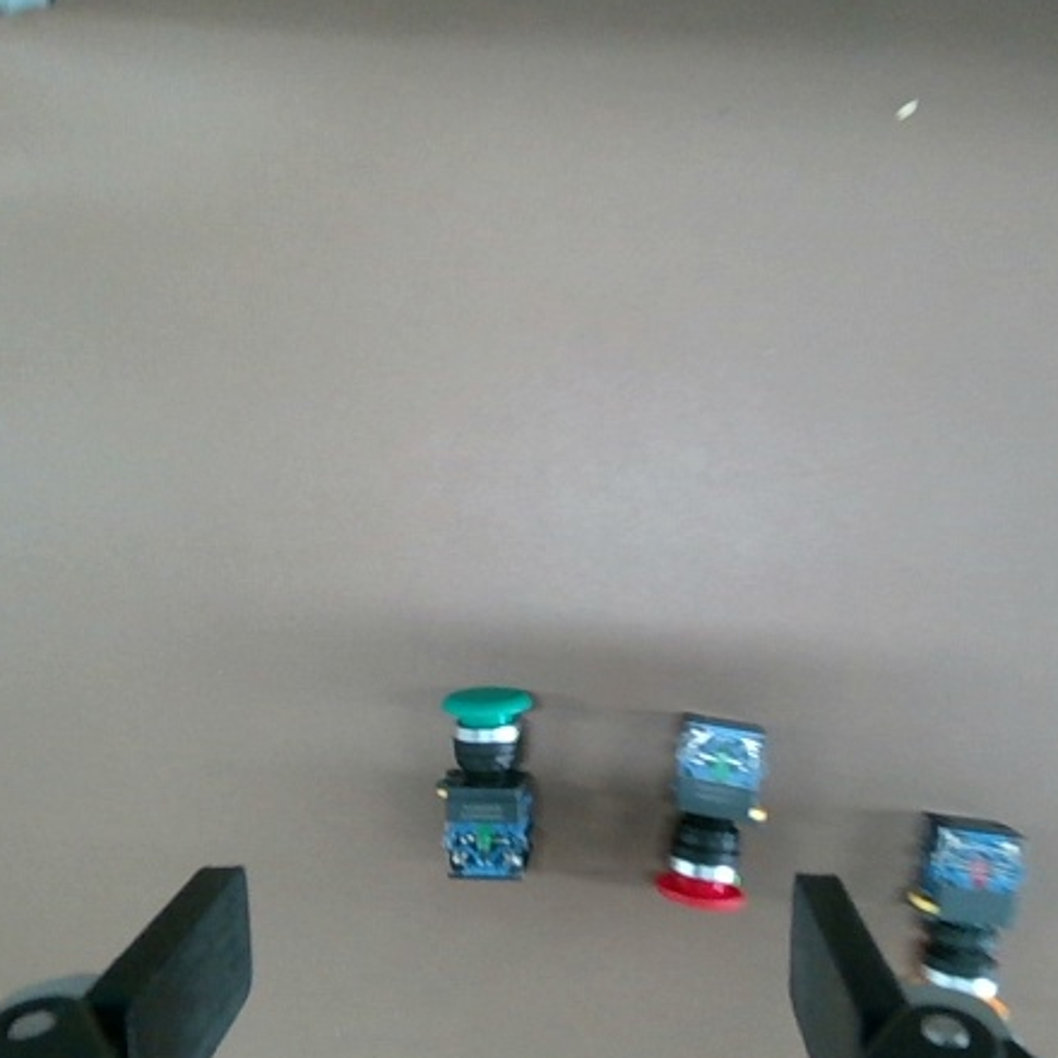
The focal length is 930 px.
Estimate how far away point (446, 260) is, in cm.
42.2
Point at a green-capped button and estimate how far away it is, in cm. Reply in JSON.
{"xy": [474, 705], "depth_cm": 39.2}
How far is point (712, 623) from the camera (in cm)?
41.5
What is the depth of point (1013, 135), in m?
0.406
